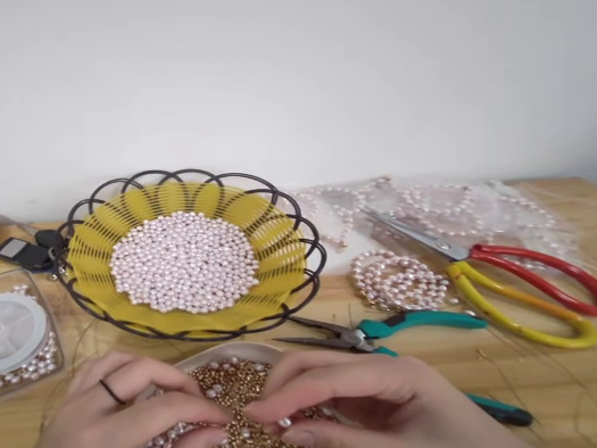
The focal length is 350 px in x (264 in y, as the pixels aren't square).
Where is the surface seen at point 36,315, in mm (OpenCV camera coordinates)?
(-195, 99, 229)

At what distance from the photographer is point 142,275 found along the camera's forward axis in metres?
0.285

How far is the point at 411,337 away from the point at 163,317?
7.53 inches

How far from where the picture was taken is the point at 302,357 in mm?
220

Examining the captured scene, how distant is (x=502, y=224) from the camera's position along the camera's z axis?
467 mm

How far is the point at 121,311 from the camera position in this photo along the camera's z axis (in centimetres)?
24.4

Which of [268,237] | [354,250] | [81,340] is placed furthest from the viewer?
[354,250]

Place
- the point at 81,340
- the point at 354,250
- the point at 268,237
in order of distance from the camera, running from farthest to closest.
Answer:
the point at 354,250 > the point at 268,237 > the point at 81,340

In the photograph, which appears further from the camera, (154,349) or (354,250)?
(354,250)

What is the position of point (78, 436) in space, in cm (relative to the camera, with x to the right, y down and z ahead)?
(-9.3, 13.1, 13.9)

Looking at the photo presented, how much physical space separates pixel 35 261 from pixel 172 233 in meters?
0.140

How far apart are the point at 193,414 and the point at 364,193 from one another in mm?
338

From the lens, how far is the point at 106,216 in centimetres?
30.0

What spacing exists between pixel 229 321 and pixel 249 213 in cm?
14.1

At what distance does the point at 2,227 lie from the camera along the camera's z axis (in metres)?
0.292

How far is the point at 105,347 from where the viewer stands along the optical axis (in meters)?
0.253

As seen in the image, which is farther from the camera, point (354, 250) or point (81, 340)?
point (354, 250)

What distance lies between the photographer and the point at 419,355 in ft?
1.082

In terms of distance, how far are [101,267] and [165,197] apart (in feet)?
0.379

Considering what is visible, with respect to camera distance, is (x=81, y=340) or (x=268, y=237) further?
(x=268, y=237)

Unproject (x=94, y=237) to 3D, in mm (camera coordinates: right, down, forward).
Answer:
(-172, 16, 282)

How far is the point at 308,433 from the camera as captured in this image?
18.2 centimetres

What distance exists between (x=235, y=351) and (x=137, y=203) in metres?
0.195
